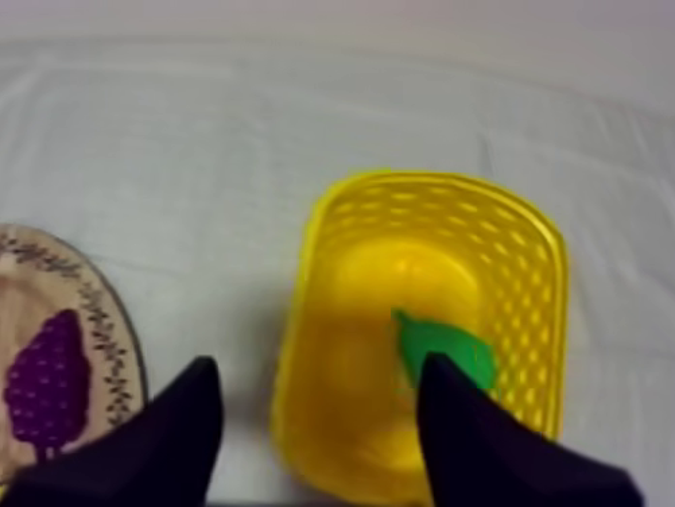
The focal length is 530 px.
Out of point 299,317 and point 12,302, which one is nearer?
point 299,317

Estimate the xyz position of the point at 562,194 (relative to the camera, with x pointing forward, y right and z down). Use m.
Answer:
(0.464, 0.214, -0.056)

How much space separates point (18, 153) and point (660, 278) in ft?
2.112

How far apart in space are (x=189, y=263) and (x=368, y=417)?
7.46 inches

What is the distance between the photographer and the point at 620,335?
428mm

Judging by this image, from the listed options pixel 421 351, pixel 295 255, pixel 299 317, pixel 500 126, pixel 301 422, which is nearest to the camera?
pixel 299 317

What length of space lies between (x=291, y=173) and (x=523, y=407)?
0.269m

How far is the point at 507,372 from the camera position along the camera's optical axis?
1.226ft

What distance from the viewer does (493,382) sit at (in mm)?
382

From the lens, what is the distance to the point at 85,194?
42.9 cm

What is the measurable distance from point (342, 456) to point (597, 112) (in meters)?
0.427

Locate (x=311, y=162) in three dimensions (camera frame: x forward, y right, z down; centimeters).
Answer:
(45.3, -2.2, -7.9)

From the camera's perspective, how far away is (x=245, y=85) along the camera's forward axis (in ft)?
1.546

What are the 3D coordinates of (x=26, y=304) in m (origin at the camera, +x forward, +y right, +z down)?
(0.393, -0.268, 0.043)

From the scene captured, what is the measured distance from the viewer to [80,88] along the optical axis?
461 mm

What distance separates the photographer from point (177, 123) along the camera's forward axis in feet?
1.494

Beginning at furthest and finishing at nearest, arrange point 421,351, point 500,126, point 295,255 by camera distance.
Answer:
point 500,126 > point 295,255 > point 421,351

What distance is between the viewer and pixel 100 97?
459mm

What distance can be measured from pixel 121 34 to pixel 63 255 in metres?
0.246

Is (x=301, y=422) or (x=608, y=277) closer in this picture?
(x=301, y=422)

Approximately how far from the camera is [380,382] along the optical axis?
401 mm

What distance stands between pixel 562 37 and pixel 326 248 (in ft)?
1.012

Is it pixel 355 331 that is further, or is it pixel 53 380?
pixel 355 331
